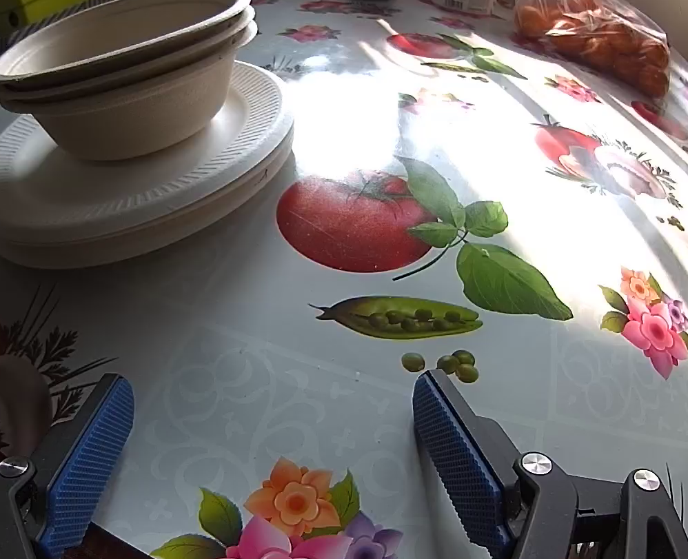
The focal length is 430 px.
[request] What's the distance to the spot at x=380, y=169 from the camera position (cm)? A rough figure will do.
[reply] Around 20 centimetres.
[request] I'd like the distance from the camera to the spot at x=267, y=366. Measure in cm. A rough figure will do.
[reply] Looks like 13 centimetres.
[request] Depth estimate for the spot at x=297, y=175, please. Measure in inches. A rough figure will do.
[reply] About 8 inches.
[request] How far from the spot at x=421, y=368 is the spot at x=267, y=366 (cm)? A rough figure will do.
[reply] Around 5 centimetres.
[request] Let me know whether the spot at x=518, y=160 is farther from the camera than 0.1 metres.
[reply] Yep
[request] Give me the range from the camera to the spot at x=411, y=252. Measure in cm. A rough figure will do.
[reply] It's 17 centimetres away.
